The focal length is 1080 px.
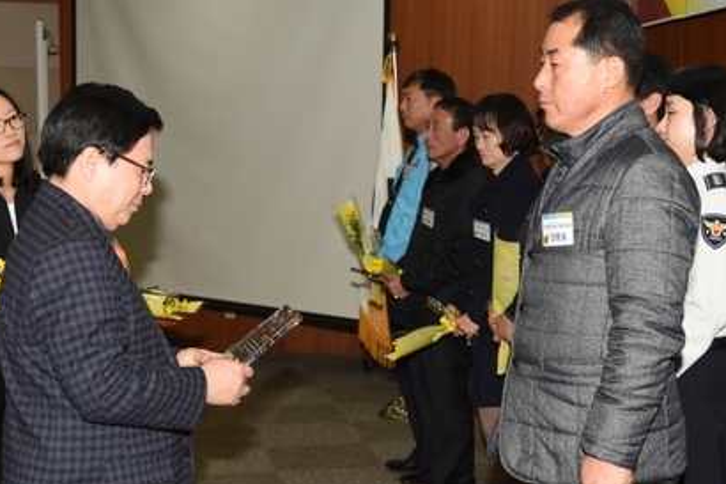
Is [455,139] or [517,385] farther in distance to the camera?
[455,139]

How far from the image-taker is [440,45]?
715 centimetres

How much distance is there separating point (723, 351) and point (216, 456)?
294 cm

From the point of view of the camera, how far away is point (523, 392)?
221 centimetres

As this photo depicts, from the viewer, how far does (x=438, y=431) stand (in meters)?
4.37

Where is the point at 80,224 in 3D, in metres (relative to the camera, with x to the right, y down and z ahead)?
(-0.50, -0.03, 1.92)

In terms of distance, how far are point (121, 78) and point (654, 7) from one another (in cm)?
349

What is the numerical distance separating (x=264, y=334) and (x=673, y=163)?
0.93m

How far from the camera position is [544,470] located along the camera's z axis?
83.9 inches

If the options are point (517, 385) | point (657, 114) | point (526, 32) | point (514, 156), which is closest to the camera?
point (517, 385)

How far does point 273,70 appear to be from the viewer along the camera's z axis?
6.52 m

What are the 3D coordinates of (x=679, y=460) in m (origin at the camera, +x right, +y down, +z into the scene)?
(0.63, 0.43, 2.16)

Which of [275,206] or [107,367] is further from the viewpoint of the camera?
[275,206]

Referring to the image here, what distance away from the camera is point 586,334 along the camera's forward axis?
6.83 feet

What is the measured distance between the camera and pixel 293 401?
631cm

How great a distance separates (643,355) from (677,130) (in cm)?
109

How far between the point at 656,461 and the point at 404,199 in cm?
258

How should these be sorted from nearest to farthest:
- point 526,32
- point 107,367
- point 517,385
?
point 107,367, point 517,385, point 526,32

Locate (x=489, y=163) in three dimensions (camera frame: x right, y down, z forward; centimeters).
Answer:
(46, -28, 394)

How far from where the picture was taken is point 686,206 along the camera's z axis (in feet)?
6.77

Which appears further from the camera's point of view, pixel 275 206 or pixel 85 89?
pixel 275 206

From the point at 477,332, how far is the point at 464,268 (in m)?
0.27

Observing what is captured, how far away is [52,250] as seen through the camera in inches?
73.3
